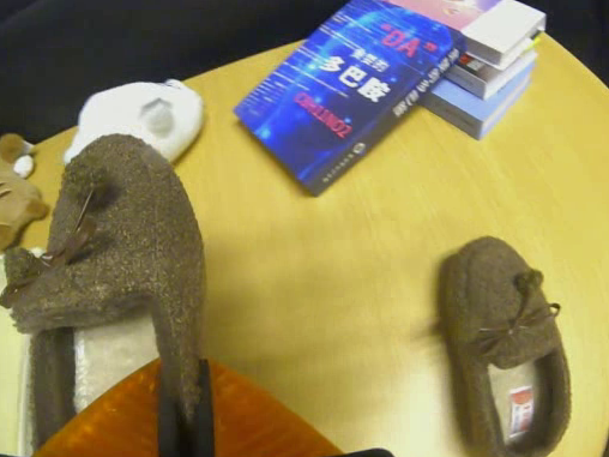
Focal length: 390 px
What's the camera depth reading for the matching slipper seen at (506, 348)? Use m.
0.241
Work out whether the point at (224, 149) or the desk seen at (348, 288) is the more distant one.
point at (224, 149)
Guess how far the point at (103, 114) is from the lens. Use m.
0.399
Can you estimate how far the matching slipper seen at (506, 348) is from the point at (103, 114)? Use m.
0.481
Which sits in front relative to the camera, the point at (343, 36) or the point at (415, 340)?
point at (415, 340)
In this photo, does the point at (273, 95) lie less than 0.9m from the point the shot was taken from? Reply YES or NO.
YES
